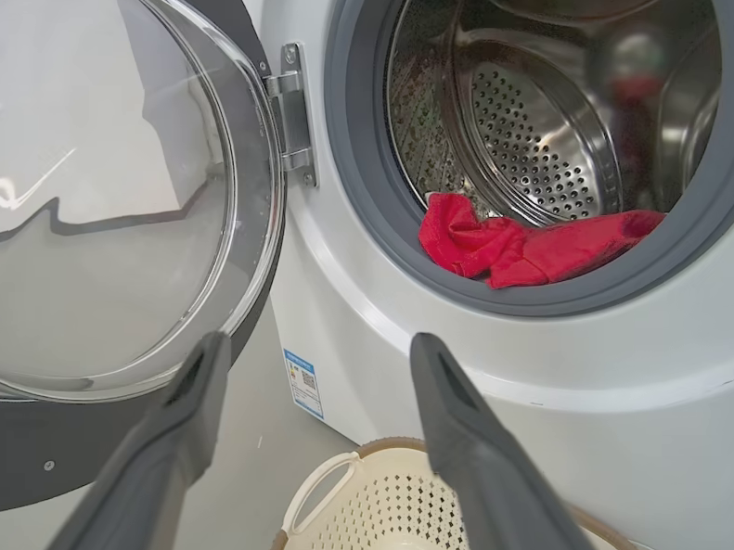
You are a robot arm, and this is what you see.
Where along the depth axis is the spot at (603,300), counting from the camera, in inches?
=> About 13.8in.
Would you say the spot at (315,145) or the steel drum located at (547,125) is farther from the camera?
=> The steel drum located at (547,125) sits farther back.
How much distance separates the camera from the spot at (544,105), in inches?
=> 26.2in or so.
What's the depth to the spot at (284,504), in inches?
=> It's about 21.9in away.
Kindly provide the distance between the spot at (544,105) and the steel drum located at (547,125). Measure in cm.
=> It's about 2.7cm.
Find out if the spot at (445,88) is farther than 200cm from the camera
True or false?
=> False
